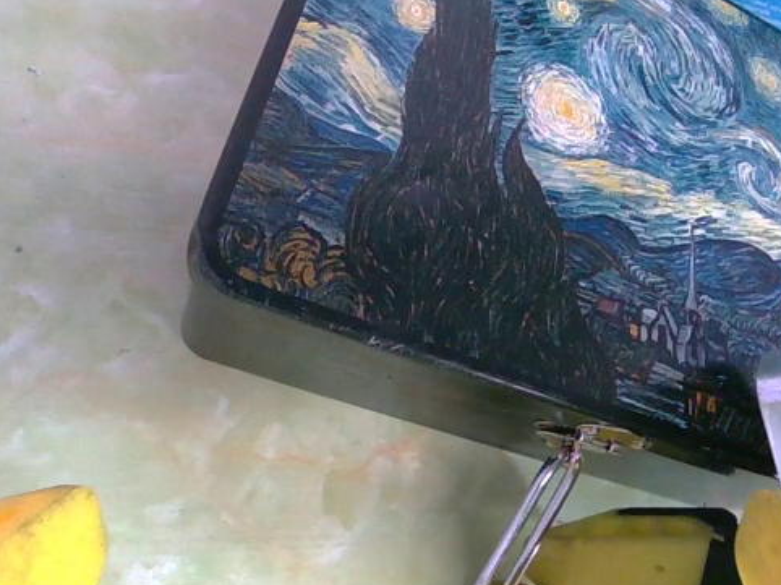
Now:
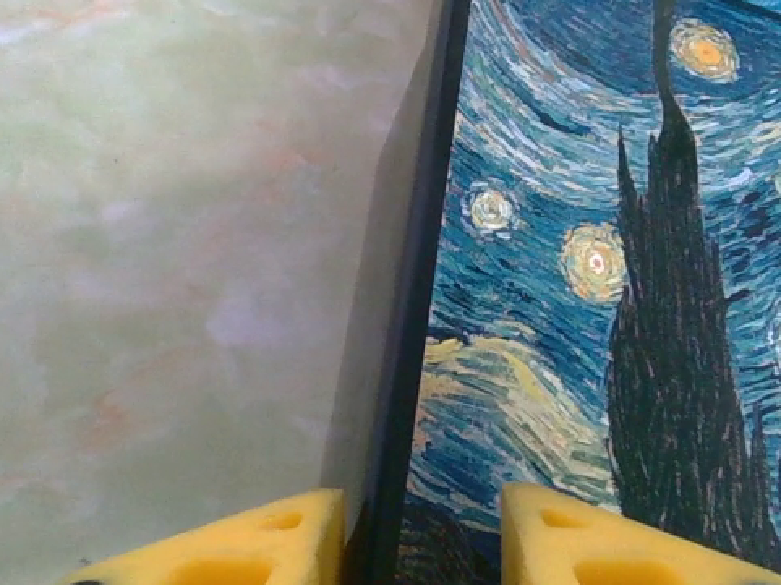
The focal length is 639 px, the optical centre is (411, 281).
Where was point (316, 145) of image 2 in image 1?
hidden
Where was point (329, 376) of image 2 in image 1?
hidden
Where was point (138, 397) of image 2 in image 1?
hidden
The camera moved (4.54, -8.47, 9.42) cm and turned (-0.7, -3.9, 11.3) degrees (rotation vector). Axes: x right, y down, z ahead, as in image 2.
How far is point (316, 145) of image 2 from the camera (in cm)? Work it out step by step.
Match in image 1: hidden, so can't triangulate
Depth by eye ~ 20.6 cm
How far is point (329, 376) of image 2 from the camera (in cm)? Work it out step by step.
Match in image 1: hidden, so can't triangulate
Depth by eye ~ 18.2 cm
